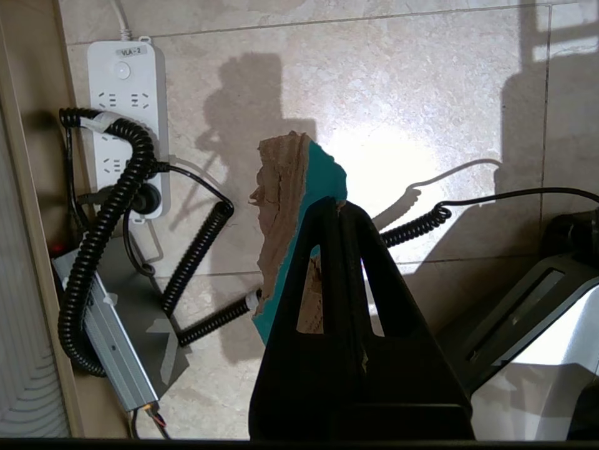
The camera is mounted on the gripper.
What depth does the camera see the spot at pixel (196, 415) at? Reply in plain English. Close to 25.9in.
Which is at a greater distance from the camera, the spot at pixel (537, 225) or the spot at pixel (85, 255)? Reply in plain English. That would be the spot at pixel (537, 225).
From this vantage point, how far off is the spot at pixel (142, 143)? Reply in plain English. Maybe 19.5in.
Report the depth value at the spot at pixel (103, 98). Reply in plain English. 20.8in from the camera.
